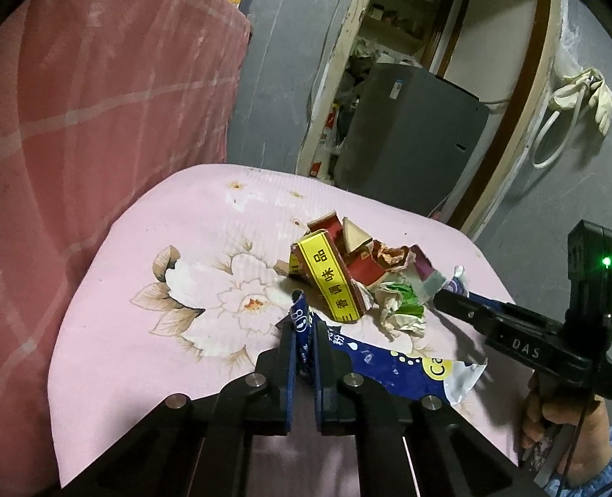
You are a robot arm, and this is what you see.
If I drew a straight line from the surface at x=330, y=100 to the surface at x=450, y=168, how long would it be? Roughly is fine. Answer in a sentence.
Between the surface at x=330, y=100 and the surface at x=450, y=168, the distance is 83 centimeters.

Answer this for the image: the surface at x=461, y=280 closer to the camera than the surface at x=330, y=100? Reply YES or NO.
YES

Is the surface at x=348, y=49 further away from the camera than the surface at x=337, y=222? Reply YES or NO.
YES

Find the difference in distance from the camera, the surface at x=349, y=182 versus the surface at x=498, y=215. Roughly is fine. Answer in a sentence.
The depth gap between the surface at x=498, y=215 and the farther surface at x=349, y=182 is 55 centimeters.

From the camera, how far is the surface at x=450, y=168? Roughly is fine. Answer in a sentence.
The surface at x=450, y=168 lies at roughly 110 centimeters from the camera.

